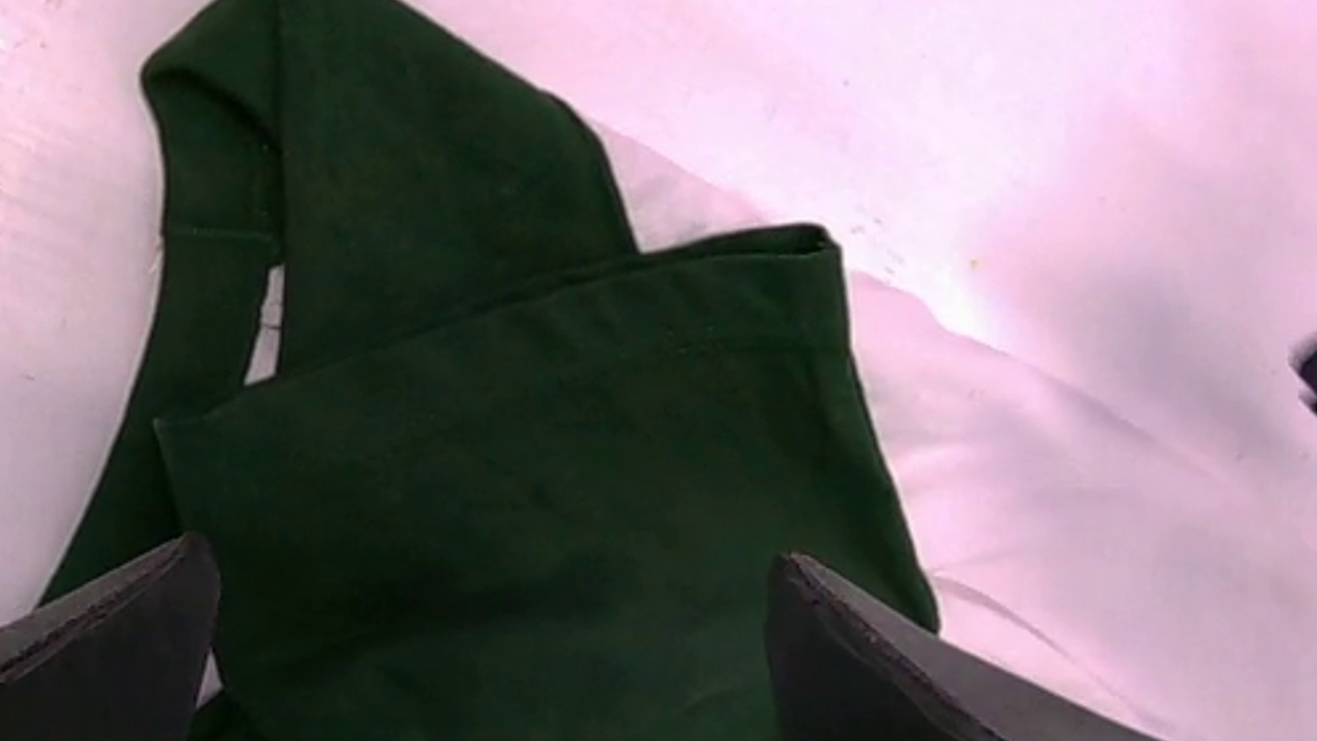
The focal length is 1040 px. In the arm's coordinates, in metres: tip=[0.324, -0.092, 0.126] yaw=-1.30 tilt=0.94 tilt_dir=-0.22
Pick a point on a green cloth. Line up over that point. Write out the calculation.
Green cloth: pixel (513, 487)
Going straight down, the gripper lands at: (269, 491)
Offset right in the picture ≈ 0.063 m
Offset up in the picture ≈ -0.003 m
Picture right, in the arm's axes = (cos(yaw), sin(yaw)) = (cos(-1.30), sin(-1.30)) = (0.267, -0.964)
Picture up, in the arm's axes = (-sin(yaw), cos(yaw)) = (0.964, 0.267)
Move = offset right * picture right + offset up * picture up = 0.063 * (0.267, -0.964) + (-0.003) * (0.964, 0.267) = (0.014, -0.062) m
New position = tip + move = (0.324, -0.092) + (0.014, -0.062) = (0.338, -0.154) m
Distance to move = sqrt(0.014^2 + (-0.062)^2) = 0.064 m
Lined up to begin with (within 0.02 m)? 0.064 >= 0.02, so no
